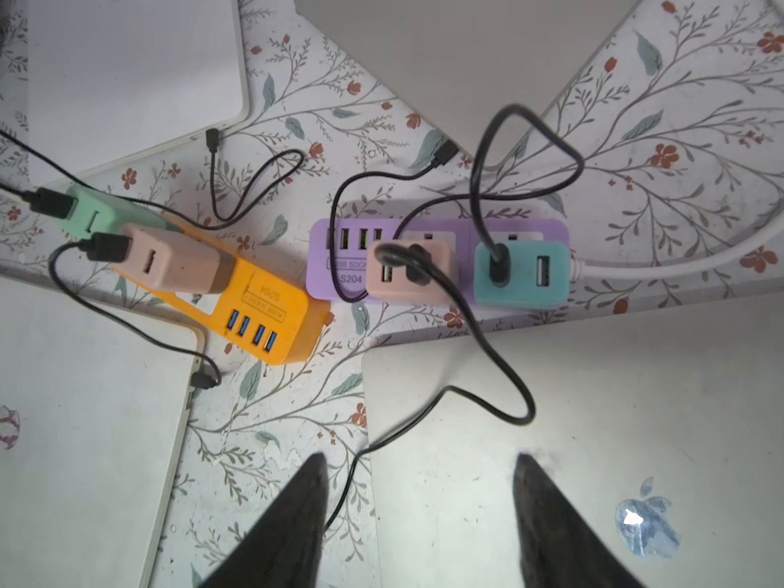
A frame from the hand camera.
Query: Is the silver laptop at pixel (667, 406) less than 40 cm from the gripper's fingertips?
Result: yes
